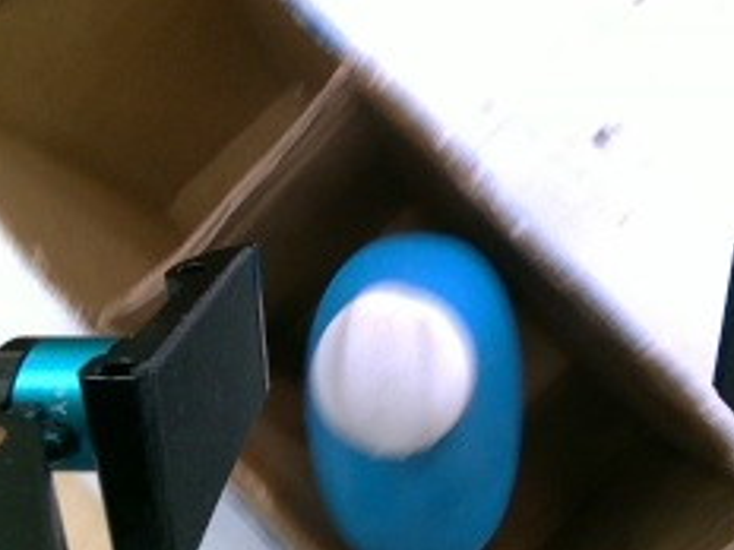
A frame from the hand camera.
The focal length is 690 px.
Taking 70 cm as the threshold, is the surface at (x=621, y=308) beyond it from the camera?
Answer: No.
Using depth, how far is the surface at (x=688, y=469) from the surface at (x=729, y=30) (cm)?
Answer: 21.8
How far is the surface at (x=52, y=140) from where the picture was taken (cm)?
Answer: 27.3
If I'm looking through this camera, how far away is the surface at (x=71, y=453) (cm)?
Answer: 8.0
